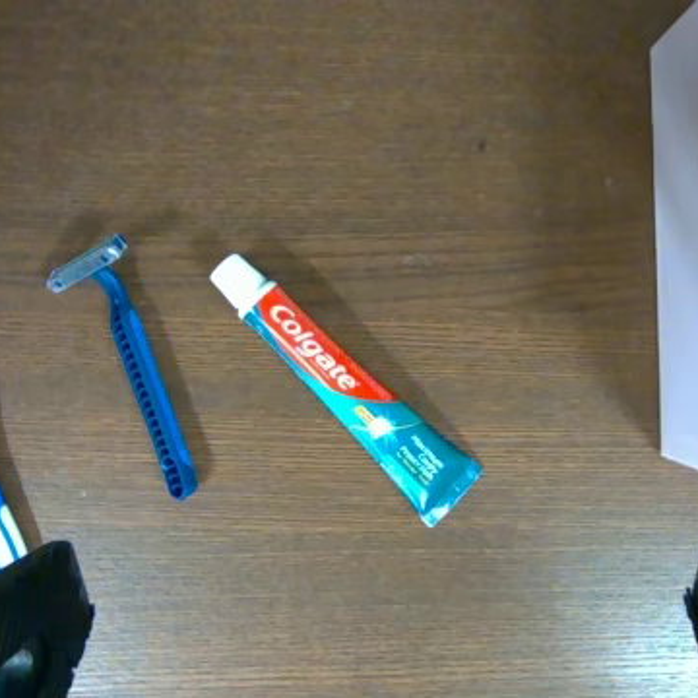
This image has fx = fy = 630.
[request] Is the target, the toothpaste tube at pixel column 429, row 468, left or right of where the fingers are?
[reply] right
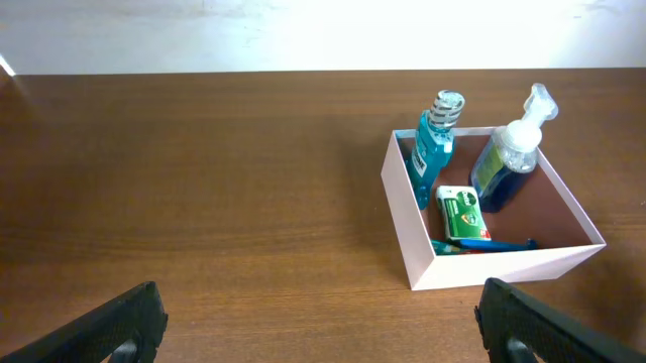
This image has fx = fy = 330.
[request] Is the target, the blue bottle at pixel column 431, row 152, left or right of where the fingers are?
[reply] right
